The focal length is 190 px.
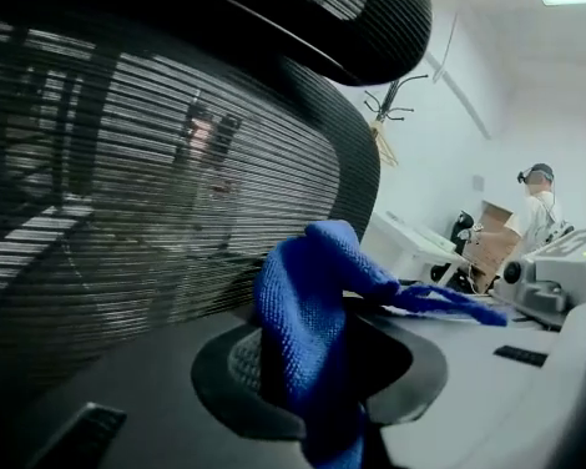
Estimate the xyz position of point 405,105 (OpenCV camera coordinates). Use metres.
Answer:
(0.850, -0.973, 1.073)

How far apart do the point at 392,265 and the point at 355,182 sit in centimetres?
124.7

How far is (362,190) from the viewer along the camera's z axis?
0.620 feet

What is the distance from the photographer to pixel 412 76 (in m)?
0.96

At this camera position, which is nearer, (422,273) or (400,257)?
(400,257)

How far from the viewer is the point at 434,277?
184.7cm

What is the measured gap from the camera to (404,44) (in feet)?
0.23

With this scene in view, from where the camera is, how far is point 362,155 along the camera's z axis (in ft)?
0.56

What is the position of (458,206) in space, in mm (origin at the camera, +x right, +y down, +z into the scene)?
(1955, -280, 1733)

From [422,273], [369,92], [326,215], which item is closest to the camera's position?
[326,215]

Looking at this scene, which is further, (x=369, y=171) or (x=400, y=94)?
(x=400, y=94)

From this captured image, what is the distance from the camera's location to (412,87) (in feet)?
3.29

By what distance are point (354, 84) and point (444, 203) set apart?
2245 millimetres

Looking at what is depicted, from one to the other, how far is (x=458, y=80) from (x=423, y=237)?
149.3 centimetres

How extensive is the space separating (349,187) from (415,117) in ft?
5.18

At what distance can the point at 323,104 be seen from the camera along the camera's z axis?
4.88 inches

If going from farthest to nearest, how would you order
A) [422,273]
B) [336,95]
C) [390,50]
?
[422,273]
[336,95]
[390,50]

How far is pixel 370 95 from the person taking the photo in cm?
99.0

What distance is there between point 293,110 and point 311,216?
0.09 meters

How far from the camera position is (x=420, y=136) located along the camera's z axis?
4.011ft

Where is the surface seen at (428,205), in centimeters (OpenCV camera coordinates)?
(136.6, -26.8, 160.6)

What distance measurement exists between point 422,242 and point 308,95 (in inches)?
50.70
